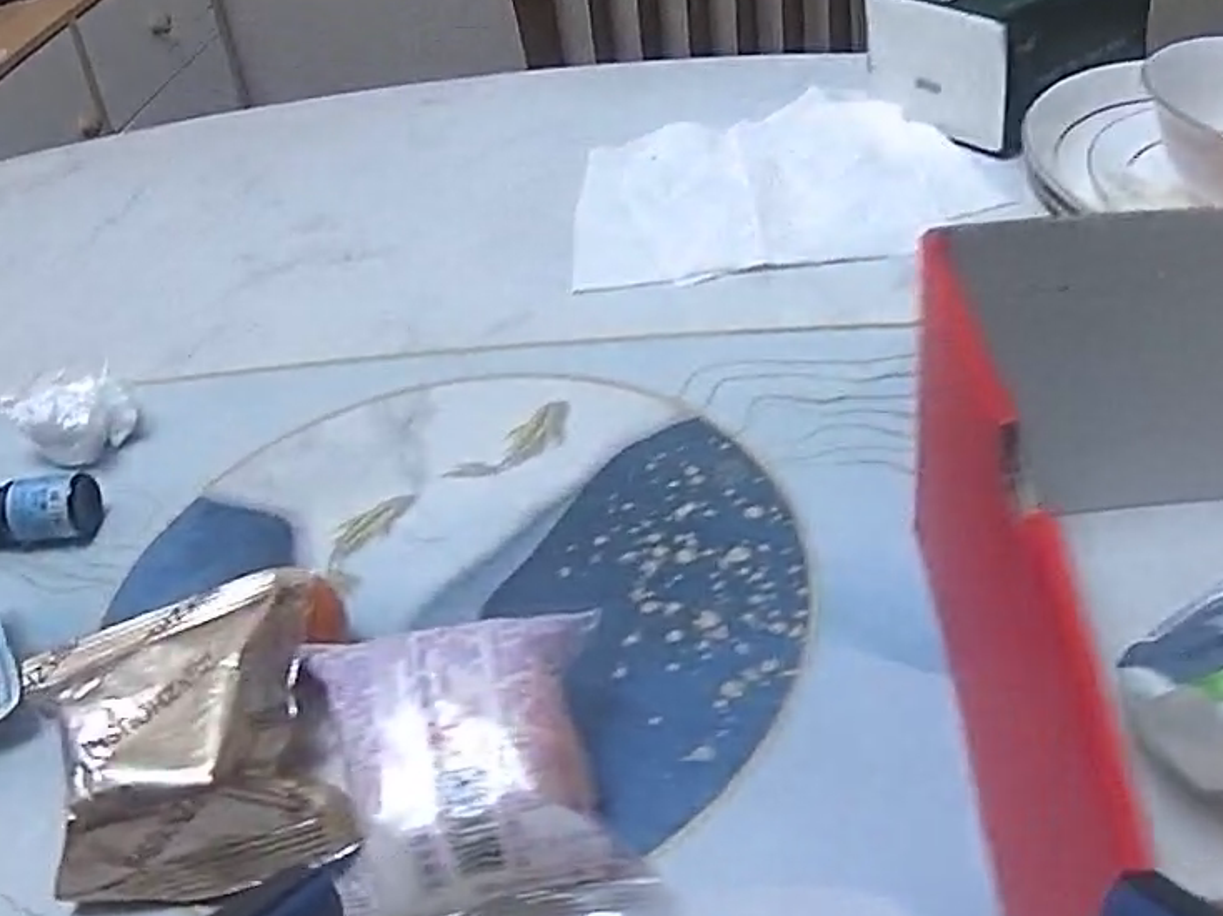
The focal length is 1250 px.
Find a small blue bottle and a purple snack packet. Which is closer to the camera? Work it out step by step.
Small blue bottle: at (32, 508), depth ≈ 42.5 cm
Purple snack packet: at (474, 773), depth ≈ 29.5 cm
Compare the depths: 29.5 < 42.5
Closer: purple snack packet
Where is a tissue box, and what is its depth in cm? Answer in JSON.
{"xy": [1003, 39], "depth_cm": 53.1}
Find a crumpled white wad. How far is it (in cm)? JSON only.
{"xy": [70, 413], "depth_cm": 45.5}
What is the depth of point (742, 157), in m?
0.591
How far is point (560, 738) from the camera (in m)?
0.309
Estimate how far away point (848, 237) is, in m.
0.530
